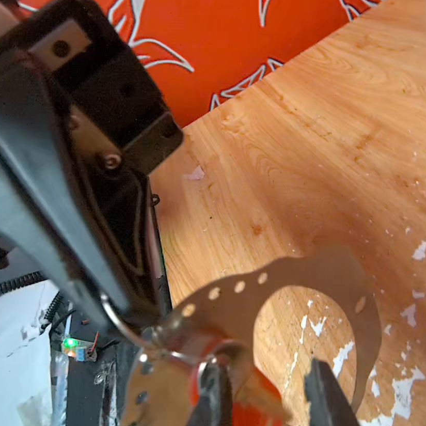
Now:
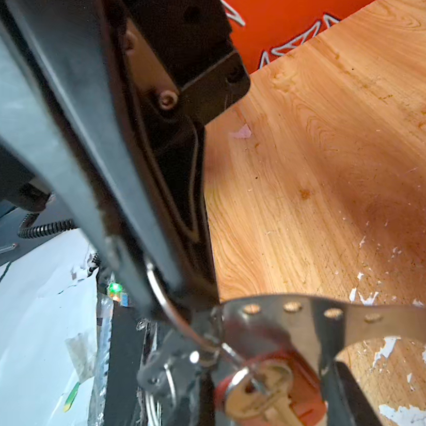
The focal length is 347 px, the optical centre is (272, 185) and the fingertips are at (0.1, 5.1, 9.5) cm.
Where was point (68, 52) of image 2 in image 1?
[27, 145]
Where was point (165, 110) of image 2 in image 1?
[110, 170]
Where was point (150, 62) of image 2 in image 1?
[93, 133]
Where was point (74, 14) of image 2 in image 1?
[29, 113]
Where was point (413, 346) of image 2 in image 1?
[359, 363]
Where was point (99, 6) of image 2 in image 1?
[48, 105]
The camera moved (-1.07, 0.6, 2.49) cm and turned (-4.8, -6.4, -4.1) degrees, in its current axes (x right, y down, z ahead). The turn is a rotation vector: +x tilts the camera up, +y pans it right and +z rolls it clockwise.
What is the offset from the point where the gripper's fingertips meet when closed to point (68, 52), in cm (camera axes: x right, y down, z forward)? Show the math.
Same point in image 1: (27, 145)
Lens distortion: small, but non-square pixels can throw off triangulation
Depth by eye ≈ 7.5 cm
Right of the camera ≈ -4.4 cm
Down from the camera ≈ -2.7 cm
From the fingertips = (right, down, depth) - fingertips = (-4.4, -2.7, 7.5) - (0.1, 5.1, 9.5) = (-4.5, -7.8, -2.0) cm
Is that point where the fingertips would close? no
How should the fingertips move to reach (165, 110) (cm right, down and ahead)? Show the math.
Same point in image 1: (110, 170)
Lens distortion: small, but non-square pixels can throw off triangulation
Depth by eye ≈ 11.4 cm
Right of the camera ≈ -3.5 cm
Down from the camera ≈ -2.3 cm
From the fingertips = (right, down, depth) - fingertips = (-3.5, -2.3, 11.4) - (0.1, 5.1, 9.5) = (-3.6, -7.4, 1.9) cm
Is that point where the fingertips would close? no
